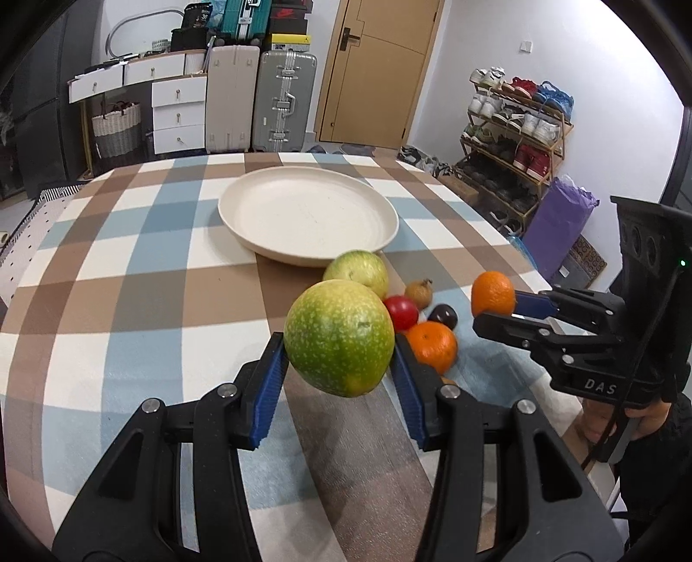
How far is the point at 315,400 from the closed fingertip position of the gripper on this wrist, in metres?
0.05

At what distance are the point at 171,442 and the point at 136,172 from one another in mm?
459

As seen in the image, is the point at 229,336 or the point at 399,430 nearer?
the point at 399,430

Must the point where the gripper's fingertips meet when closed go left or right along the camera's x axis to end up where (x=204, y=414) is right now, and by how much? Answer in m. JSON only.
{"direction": "left", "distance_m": 0.040}

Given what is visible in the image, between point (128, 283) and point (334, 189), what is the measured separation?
0.918 ft

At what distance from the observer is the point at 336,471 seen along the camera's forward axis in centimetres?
12.0

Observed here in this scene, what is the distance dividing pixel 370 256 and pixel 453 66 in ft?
8.01

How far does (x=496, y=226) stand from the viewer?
1.38 meters

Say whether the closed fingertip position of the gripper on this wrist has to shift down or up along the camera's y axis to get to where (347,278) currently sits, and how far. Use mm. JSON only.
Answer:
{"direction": "up", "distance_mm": 29}

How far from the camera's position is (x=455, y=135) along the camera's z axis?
1.82 meters

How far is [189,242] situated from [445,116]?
234.1 cm

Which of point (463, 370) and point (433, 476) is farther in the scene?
point (463, 370)

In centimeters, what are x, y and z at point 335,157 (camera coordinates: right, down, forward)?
(-0.6, -22.6, 49.6)

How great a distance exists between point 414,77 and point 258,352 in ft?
8.60

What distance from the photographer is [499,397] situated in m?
0.17

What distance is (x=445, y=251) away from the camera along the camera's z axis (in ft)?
1.02

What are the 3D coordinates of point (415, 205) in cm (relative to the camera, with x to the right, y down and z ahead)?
(11.9, -10.2, 39.4)

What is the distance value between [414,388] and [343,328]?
34 mm

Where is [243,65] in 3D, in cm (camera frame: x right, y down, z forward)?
(-54.5, -117.4, 111.1)

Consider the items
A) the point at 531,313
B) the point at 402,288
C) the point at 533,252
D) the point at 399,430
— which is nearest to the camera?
the point at 399,430

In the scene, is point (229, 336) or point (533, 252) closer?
point (229, 336)

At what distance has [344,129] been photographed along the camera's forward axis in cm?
212.0

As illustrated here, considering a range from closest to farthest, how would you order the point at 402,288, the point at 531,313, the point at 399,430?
the point at 399,430 < the point at 531,313 < the point at 402,288

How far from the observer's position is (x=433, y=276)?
269mm

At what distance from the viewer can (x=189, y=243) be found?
0.775 feet

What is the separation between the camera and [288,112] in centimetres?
139.5

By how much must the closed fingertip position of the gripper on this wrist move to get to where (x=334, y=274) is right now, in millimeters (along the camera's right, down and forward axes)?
(-3, -32, 56)
